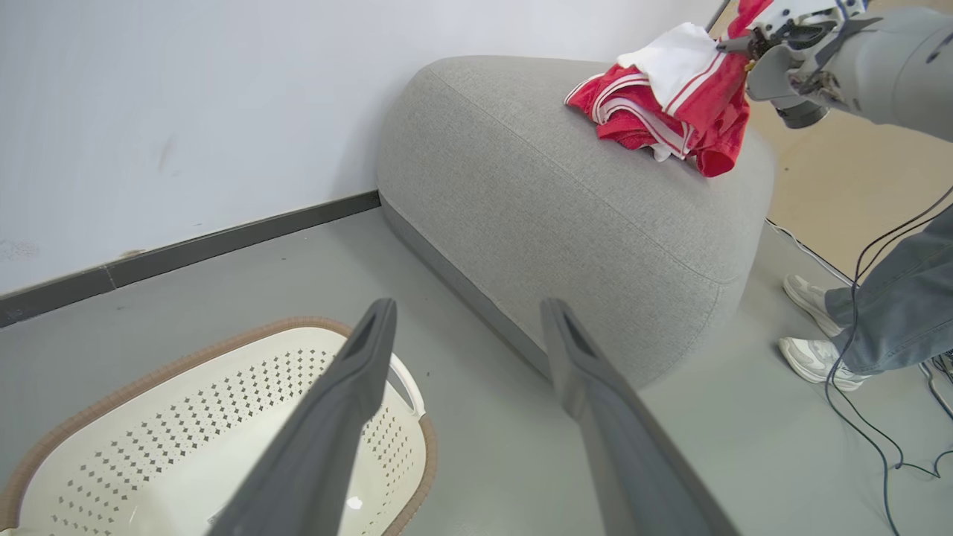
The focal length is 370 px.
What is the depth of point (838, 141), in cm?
127.8
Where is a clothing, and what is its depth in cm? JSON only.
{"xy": [670, 103], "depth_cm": 39.5}
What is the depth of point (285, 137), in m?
0.505
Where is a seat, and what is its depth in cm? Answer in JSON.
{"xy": [558, 201], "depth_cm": 43.2}
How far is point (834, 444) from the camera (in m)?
0.743
